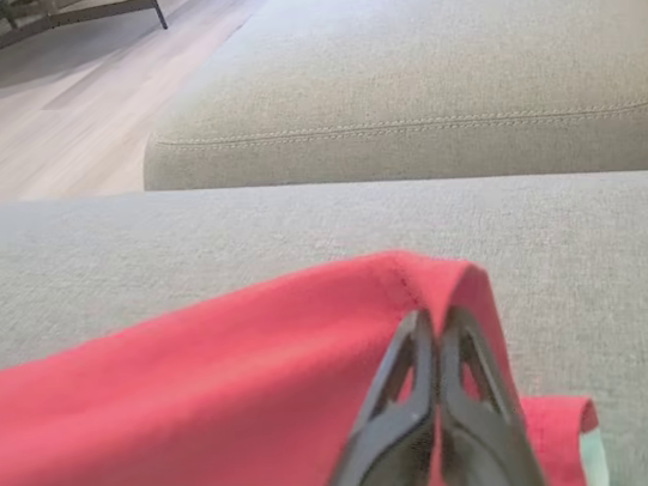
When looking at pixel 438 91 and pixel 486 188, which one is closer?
pixel 486 188

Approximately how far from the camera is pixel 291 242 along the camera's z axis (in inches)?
13.33

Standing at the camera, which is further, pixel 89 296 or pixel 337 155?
pixel 337 155

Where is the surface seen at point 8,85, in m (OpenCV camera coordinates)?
(-1.037, -0.523, 2.199)

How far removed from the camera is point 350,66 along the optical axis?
59.8 centimetres

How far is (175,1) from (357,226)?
2615mm

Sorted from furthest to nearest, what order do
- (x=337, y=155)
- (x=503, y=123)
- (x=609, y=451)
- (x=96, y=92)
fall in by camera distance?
(x=96, y=92), (x=337, y=155), (x=503, y=123), (x=609, y=451)

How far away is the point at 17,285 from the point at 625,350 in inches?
13.26

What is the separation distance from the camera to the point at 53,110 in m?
1.891

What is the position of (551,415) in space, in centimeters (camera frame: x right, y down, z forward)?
(6.7, 5.1, 16.4)

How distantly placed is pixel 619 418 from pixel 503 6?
55.3 centimetres

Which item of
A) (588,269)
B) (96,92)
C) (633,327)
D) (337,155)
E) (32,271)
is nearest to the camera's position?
(633,327)

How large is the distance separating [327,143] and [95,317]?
0.294 m

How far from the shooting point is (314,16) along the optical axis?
0.739 meters

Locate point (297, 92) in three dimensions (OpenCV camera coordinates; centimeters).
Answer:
(-2.3, -14.5, 59.4)

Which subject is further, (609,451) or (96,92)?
(96,92)

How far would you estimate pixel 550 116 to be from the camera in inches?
19.18

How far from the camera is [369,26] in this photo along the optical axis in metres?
0.661

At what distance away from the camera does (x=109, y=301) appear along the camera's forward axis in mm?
335

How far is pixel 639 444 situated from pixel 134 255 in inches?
11.58

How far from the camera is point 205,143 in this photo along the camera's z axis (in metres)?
0.606

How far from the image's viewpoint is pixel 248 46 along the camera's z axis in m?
0.718

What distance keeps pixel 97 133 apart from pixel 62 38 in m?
1.142
